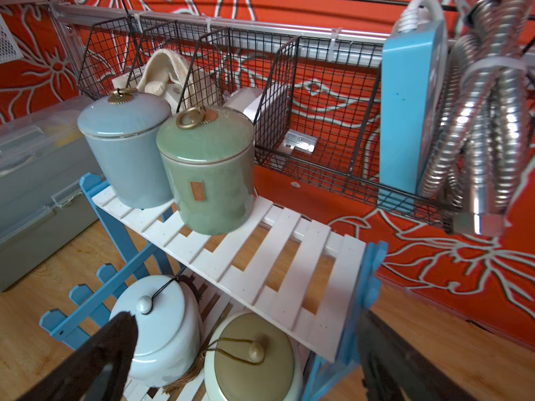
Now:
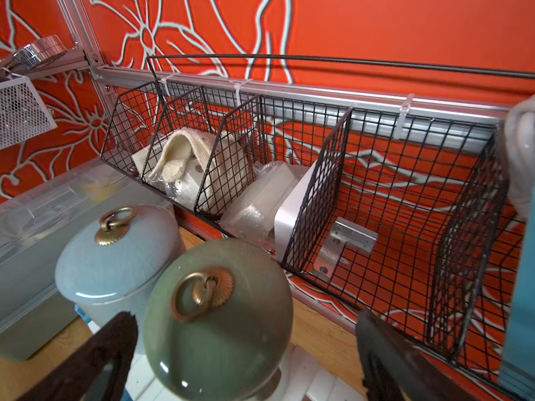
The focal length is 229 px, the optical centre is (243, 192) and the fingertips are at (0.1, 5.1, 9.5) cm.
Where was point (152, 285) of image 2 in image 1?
[154, 133]
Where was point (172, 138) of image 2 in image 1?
[152, 58]
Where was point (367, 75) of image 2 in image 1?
[312, 12]
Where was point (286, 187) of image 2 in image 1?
[250, 101]
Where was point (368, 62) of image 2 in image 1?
out of view
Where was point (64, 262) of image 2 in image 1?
[86, 114]
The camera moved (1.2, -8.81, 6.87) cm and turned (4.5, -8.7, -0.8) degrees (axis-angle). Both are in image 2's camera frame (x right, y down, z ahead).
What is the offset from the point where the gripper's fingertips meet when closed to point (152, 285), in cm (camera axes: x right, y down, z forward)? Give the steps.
In image 1: (154, 133)
Lens distortion: small, but non-square pixels can throw off triangulation
Depth ~ 14.2 cm
Right of the camera ~ -5.7 cm
Down from the camera ~ 5.4 cm
Offset = (right, down, depth) - fingertips = (-5.7, 5.4, 14.2) - (0.1, 5.1, 9.5) = (-5.8, 0.3, 4.7) cm
Would the fingertips close on that exact spot? no
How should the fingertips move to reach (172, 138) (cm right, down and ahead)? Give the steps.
In image 1: (152, 58)
Lens distortion: small, but non-square pixels can throw off triangulation
Depth ~ 27.6 cm
Right of the camera ~ -8.6 cm
Down from the camera ~ -6.1 cm
Offset = (right, down, depth) - fingertips = (-8.6, -6.1, 27.6) - (0.1, 5.1, 9.5) = (-8.7, -11.2, 18.1) cm
Would the fingertips close on that exact spot? no
